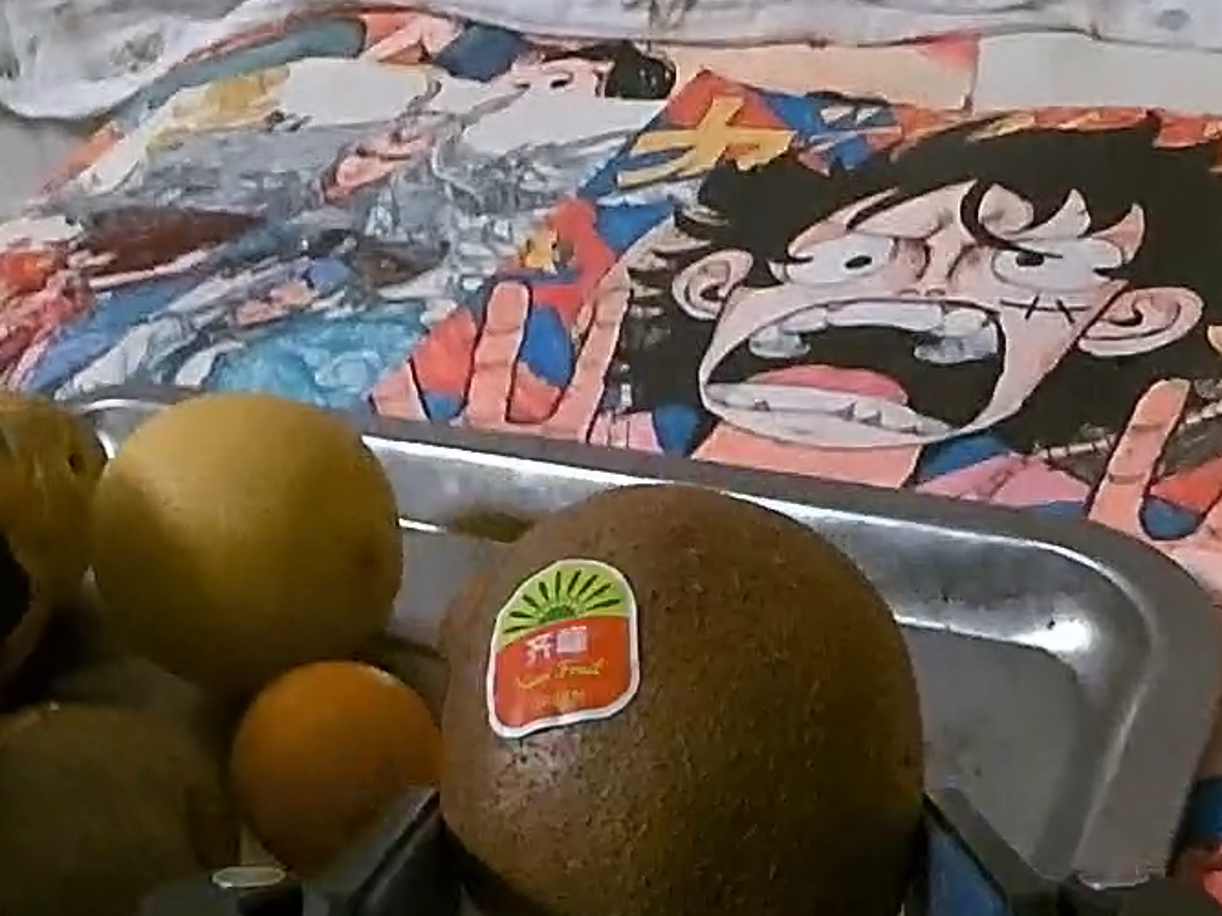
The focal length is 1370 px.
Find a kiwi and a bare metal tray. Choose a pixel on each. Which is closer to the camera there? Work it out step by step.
Kiwi: pixel (682, 850), depth ≈ 12.4 cm
Bare metal tray: pixel (1069, 662), depth ≈ 21.6 cm
Depths: 12.4 < 21.6
Answer: kiwi
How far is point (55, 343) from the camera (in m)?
0.39
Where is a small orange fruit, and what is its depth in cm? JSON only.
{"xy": [325, 744], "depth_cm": 19.5}
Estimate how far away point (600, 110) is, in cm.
48.6
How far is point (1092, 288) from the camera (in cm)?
32.1
